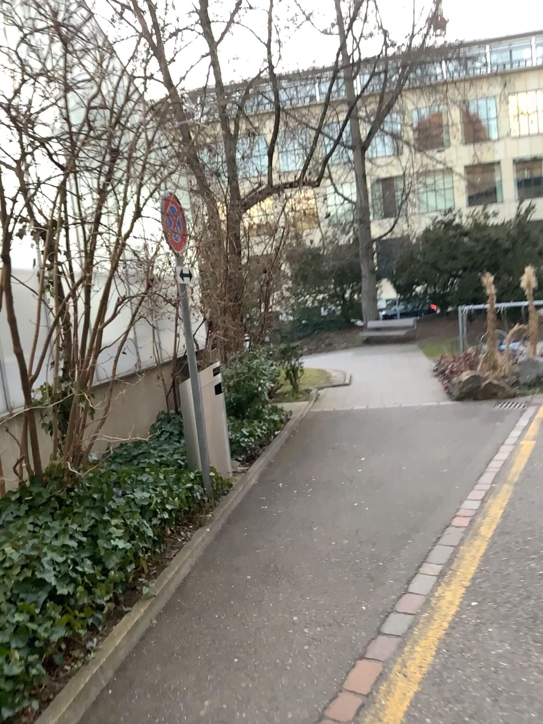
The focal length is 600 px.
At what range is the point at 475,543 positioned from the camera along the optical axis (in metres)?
3.56

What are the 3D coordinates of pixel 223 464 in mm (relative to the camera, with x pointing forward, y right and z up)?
(4715, -368, -863)

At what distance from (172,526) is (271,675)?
1551 millimetres

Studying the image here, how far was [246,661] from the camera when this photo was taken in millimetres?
2584

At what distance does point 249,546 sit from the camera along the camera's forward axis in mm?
3816

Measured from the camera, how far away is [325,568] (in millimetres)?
3398

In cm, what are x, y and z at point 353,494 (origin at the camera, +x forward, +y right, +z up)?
(459, 64, -108)

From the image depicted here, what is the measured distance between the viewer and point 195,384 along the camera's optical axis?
4.72 m

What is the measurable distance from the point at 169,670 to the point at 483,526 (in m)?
2.17

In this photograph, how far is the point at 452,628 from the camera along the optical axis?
269 cm

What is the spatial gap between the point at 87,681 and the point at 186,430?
2328 millimetres

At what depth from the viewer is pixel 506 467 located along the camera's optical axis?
4820 millimetres

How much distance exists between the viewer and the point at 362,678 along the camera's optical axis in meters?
2.39

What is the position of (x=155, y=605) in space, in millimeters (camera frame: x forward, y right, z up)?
(3016, -577, -1263)

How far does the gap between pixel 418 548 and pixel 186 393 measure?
2091mm

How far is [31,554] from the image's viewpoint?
2.91m

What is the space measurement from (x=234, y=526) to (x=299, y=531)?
488 mm
